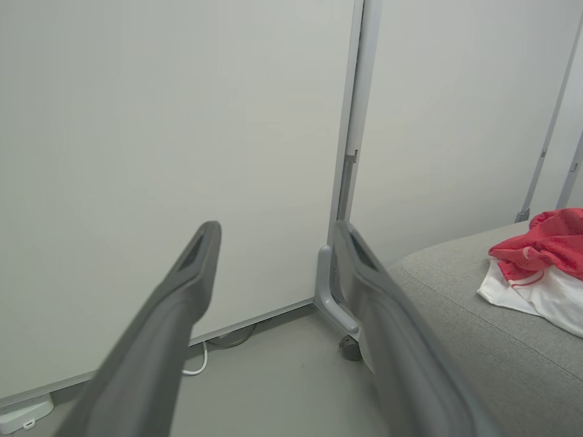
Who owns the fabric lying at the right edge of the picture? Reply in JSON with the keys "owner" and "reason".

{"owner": null, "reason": "The photo doesn't show who it belongs to."}

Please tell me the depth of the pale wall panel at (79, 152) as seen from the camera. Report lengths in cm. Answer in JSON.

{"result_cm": 46.6}

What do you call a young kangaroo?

A joey

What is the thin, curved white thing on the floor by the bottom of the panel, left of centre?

A white cable

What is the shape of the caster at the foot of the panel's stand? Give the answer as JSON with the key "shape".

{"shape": "round"}

